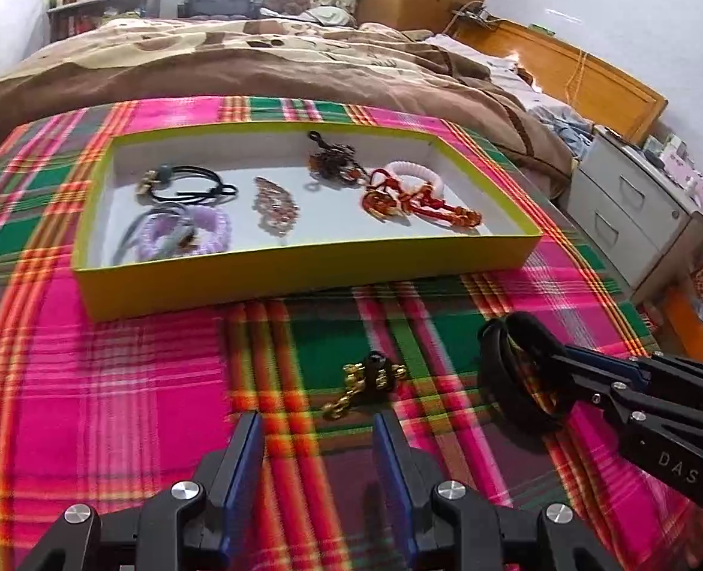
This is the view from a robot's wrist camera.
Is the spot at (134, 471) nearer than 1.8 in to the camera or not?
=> No.
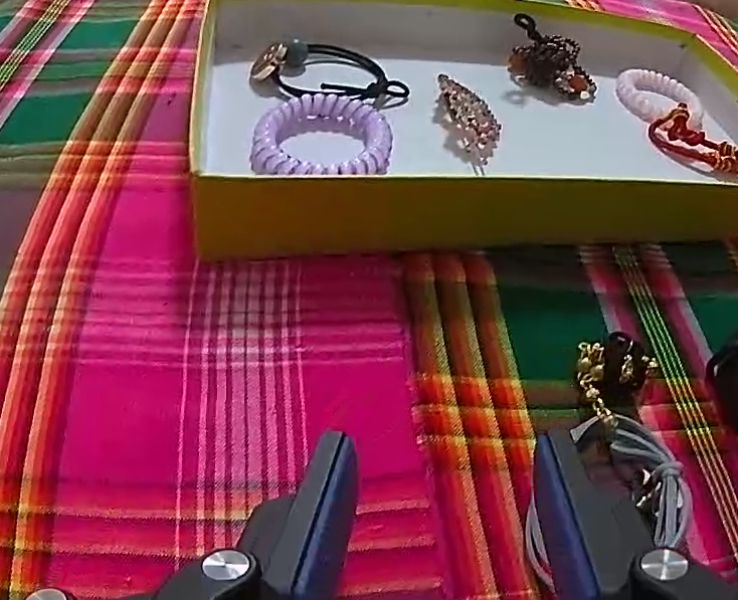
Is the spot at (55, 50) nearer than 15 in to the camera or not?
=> Yes.
